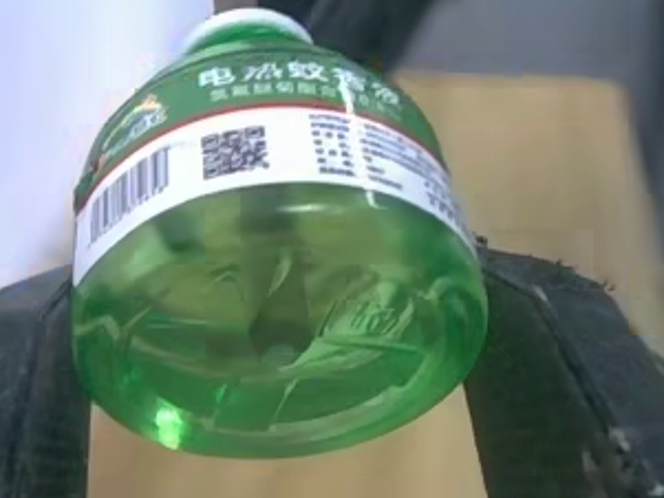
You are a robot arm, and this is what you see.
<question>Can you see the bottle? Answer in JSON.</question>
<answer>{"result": true}</answer>
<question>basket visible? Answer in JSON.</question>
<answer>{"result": false}</answer>
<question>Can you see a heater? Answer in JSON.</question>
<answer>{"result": false}</answer>
